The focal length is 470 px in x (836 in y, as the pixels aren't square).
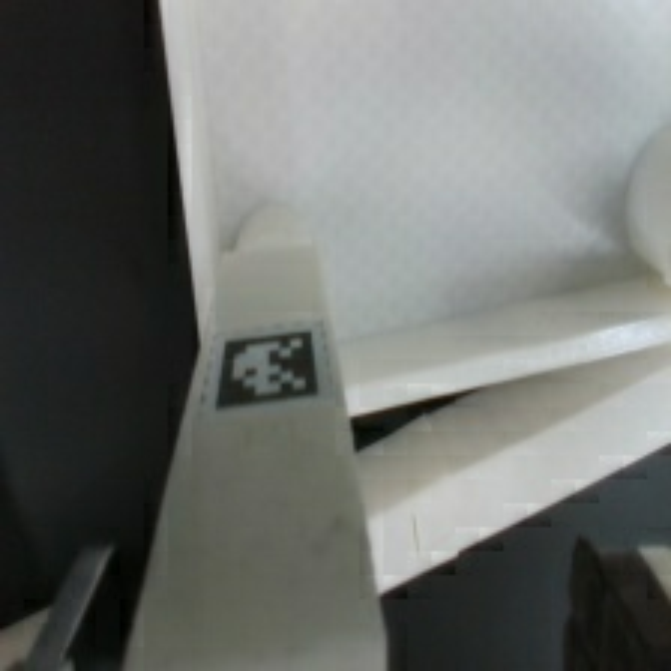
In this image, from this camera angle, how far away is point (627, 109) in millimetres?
190

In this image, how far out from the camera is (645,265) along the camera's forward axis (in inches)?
8.11

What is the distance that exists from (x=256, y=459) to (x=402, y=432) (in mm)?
116

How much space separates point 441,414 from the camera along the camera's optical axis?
19.2cm

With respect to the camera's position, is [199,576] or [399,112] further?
[399,112]

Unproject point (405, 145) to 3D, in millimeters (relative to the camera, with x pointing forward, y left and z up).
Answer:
(182, -25, 40)

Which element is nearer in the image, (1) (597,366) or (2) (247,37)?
(2) (247,37)

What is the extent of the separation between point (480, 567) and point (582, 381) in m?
0.071

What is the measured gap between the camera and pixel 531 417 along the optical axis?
0.188 meters

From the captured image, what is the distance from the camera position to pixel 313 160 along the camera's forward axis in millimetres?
179

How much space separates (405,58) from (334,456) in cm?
11.6

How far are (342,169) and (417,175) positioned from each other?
3.0 cm

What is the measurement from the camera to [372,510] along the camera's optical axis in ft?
0.599

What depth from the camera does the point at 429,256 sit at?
0.633 feet

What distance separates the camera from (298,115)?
17.5cm

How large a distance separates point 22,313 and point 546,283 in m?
0.208

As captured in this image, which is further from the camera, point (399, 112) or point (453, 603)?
point (453, 603)

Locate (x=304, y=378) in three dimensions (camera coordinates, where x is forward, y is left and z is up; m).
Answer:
(0.103, 0.008, -0.006)

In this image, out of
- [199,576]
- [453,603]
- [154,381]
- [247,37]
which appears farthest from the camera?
[453,603]

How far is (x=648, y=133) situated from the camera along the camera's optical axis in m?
0.193

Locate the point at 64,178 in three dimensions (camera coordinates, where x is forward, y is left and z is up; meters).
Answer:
(0.170, 0.098, 0.031)

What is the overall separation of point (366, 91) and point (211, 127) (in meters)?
0.058

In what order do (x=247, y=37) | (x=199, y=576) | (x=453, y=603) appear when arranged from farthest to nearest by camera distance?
(x=453, y=603), (x=247, y=37), (x=199, y=576)
